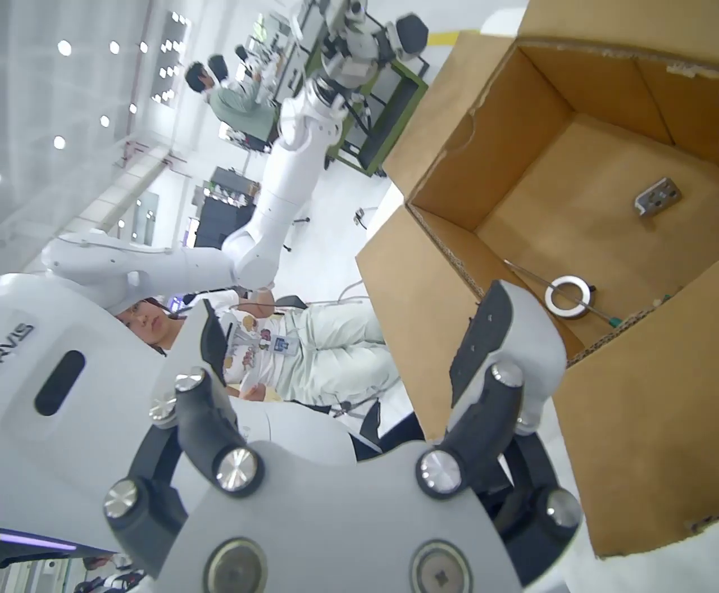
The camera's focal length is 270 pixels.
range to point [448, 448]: 6 cm
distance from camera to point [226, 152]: 555 cm
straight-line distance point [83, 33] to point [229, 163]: 287 cm
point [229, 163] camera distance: 561 cm
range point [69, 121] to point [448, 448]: 635 cm
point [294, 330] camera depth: 103 cm
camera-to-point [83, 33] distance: 334 cm
